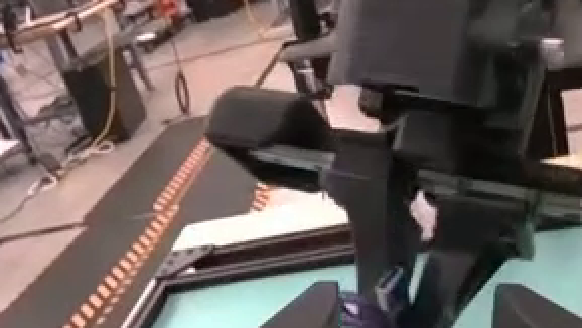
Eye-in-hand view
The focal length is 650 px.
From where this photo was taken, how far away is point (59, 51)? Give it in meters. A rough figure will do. Looks like 4.75 meters.
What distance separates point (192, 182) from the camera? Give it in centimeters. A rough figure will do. About 354 centimeters from the camera.
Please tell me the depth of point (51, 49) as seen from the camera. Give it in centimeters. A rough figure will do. 472 centimeters.
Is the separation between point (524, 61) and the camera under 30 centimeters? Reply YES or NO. YES.
